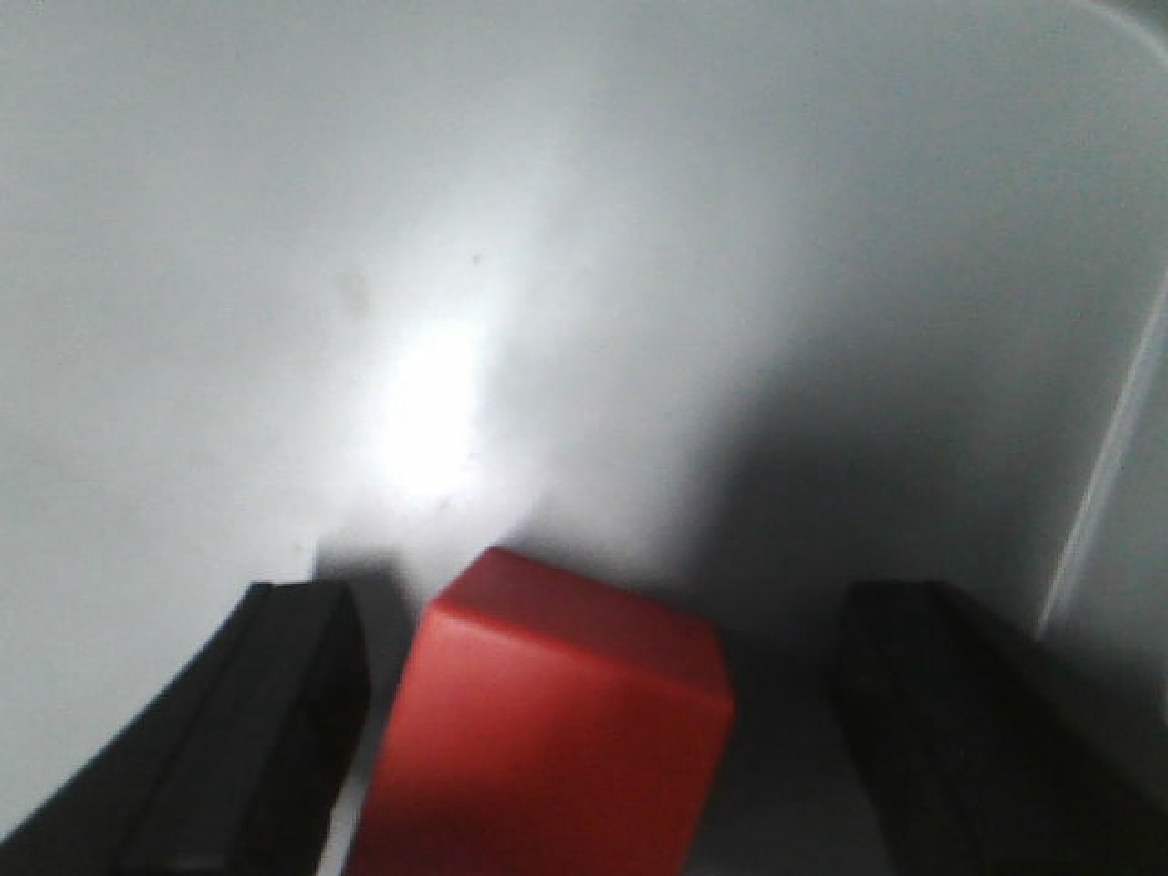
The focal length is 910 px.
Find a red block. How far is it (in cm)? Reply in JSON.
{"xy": [561, 719], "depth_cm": 9.5}
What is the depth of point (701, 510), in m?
0.13
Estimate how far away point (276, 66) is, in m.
0.13
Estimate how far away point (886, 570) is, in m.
0.13
